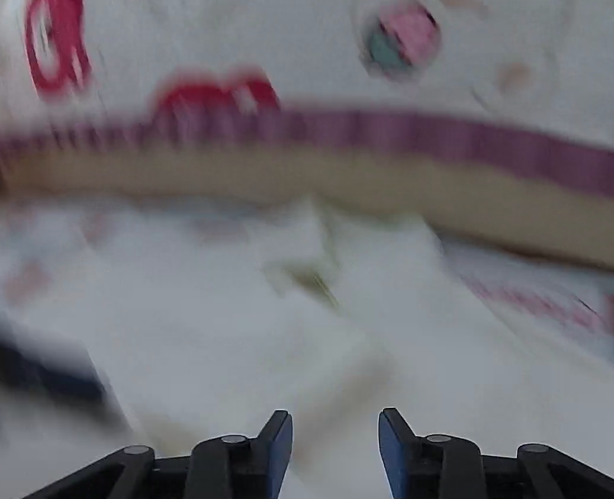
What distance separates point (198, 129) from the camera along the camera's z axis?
52.1 cm

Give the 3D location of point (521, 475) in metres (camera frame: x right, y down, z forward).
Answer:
(0.044, 0.045, 0.073)

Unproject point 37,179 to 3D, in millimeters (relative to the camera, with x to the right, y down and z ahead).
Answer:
(-507, -151, 712)

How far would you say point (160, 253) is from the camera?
410mm

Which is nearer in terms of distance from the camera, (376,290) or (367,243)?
(376,290)

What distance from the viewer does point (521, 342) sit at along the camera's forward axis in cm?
26.3

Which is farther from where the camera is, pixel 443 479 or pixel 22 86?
pixel 22 86

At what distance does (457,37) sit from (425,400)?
0.993ft

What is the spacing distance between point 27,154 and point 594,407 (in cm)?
94.6

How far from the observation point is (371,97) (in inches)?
15.88

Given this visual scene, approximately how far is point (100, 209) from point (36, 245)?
0.098 metres

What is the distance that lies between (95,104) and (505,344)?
617 millimetres

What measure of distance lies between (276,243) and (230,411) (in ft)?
0.653

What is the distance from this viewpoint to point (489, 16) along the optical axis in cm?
31.7

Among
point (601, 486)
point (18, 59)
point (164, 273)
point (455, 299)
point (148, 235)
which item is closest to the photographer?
point (601, 486)

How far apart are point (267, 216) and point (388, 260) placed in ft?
0.471

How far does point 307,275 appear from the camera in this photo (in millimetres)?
354

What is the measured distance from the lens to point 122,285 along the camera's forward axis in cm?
36.5

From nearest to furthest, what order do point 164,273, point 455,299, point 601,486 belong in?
point 601,486 → point 455,299 → point 164,273

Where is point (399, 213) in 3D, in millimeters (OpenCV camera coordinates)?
(92, -38, 436)

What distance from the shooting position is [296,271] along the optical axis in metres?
0.361

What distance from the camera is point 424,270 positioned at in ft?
1.138

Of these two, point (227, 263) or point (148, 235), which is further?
point (148, 235)
